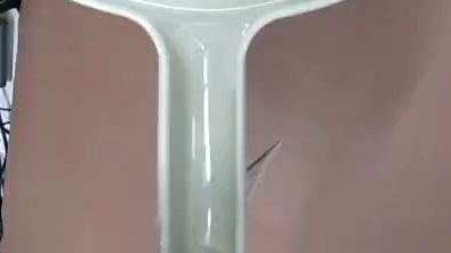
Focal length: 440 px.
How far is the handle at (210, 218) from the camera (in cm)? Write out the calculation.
Actual span ≈ 2.7 cm
Endpoints: (161, 218), (244, 219)
Span in pixels = √((244 - 161)² + (219 - 218)²) = 83 px
Depth = focal length · actual span / span in pixels = 440 · 2.7 / 83 = 14.3 cm
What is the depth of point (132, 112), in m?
0.57
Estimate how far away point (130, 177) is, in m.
0.61
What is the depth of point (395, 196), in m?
0.47
